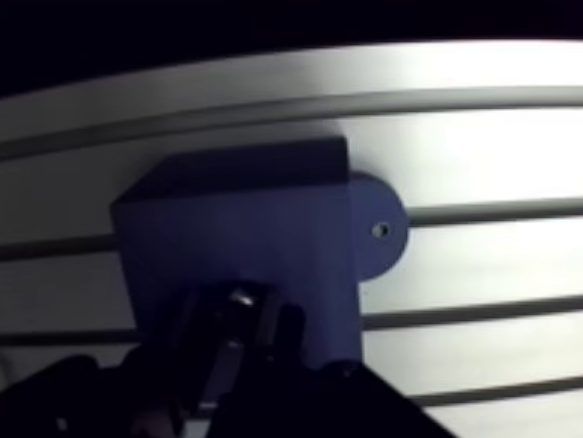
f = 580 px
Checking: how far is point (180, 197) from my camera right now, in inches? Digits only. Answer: 6.8
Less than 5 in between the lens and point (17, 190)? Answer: no
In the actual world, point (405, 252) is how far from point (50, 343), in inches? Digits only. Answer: 7.5
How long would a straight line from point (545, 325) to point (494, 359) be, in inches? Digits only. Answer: 1.2
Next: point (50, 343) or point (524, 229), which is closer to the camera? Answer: point (524, 229)
